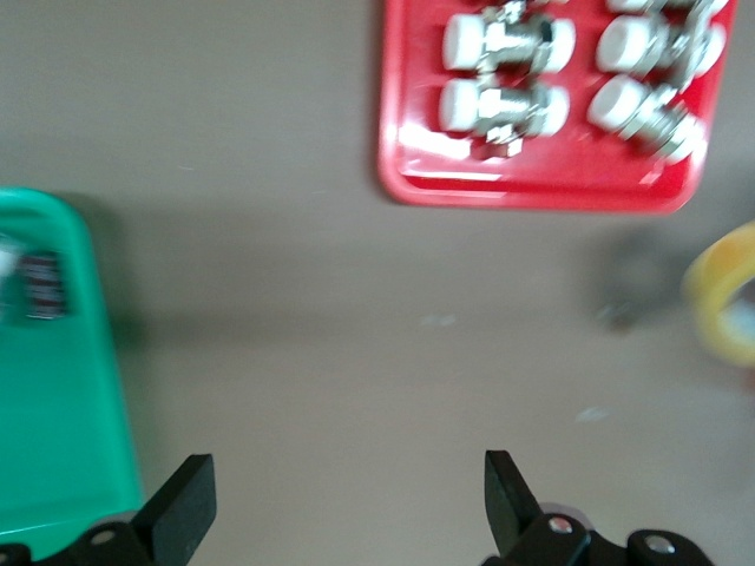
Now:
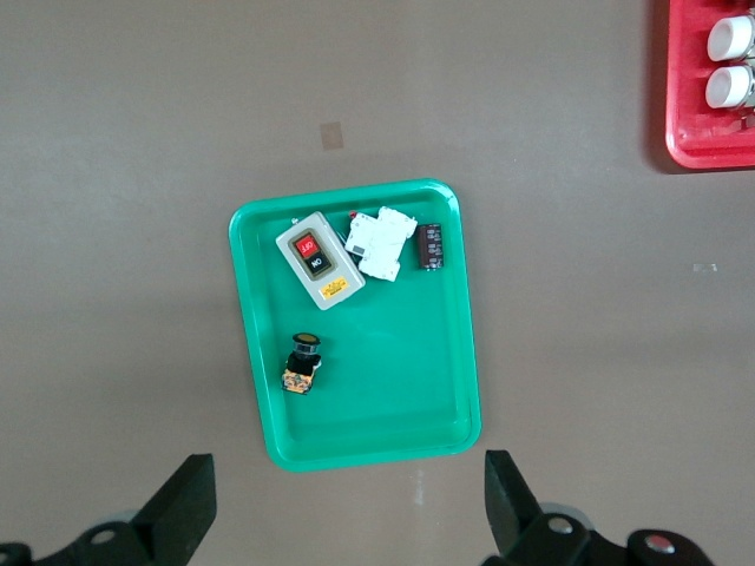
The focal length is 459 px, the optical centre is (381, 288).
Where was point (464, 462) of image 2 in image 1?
hidden
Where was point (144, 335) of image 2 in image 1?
out of view
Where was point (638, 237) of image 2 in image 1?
[356, 279]
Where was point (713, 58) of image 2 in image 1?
[445, 64]
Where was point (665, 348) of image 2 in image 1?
[388, 407]
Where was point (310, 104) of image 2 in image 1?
out of view
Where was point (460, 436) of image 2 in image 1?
hidden
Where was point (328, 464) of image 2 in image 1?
out of view
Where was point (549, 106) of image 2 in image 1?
[233, 97]
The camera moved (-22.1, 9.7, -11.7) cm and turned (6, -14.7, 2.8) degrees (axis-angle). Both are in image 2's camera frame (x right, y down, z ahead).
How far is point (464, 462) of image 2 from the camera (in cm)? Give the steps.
In image 1: hidden, so can't triangulate
Depth by eye ≈ 59.4 cm
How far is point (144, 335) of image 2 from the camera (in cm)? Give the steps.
In image 1: out of view, so can't triangulate
Depth by eye ≈ 56.7 cm
